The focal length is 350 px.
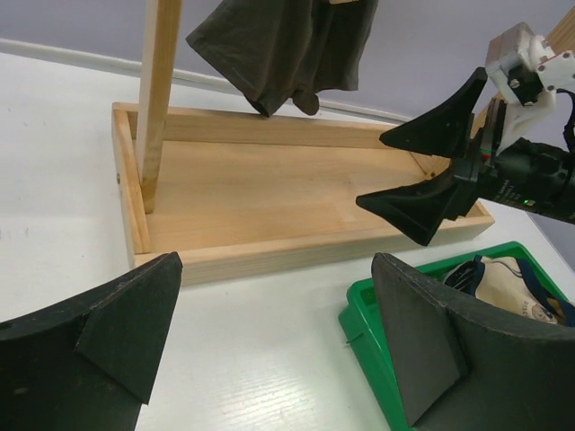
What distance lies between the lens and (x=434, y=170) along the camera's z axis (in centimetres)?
66.6

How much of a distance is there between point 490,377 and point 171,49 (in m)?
0.29

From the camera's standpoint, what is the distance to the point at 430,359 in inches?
3.60

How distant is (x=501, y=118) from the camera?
278 millimetres

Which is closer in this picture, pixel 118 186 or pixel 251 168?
pixel 118 186

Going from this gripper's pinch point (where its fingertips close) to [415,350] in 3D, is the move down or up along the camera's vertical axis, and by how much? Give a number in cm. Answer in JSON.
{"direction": "down", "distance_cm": 2.2}

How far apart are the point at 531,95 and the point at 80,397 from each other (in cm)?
28.9

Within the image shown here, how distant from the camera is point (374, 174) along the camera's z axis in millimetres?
630

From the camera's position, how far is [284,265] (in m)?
0.42

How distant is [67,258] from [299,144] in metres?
0.38

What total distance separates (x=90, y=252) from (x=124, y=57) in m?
0.38

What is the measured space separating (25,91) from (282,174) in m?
0.36

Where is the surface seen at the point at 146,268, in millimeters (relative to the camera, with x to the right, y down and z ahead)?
(-49, 17, 121)

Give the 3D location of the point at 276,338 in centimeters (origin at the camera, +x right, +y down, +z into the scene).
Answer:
(-1.5, 12.6, 37.8)

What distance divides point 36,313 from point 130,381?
0.04 metres

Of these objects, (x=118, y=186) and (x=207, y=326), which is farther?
(x=118, y=186)

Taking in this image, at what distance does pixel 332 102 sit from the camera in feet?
2.46

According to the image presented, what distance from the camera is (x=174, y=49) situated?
10.52 inches

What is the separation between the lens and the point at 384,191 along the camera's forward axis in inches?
12.96

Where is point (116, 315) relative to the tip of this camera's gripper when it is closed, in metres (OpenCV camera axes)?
(-0.042, 0.010, -0.054)

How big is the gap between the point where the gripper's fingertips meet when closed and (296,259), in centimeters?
27.2

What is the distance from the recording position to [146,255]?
32.9cm

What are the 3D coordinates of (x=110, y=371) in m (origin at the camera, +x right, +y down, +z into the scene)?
(-0.048, 0.040, 0.092)

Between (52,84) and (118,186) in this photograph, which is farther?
(52,84)

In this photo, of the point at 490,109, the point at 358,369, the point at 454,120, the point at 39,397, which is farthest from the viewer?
the point at 358,369

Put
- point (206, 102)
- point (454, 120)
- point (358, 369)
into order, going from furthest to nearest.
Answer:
point (206, 102)
point (358, 369)
point (454, 120)

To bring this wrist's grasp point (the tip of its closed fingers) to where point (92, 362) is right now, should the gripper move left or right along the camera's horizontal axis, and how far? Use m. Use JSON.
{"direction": "left", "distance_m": 0.042}
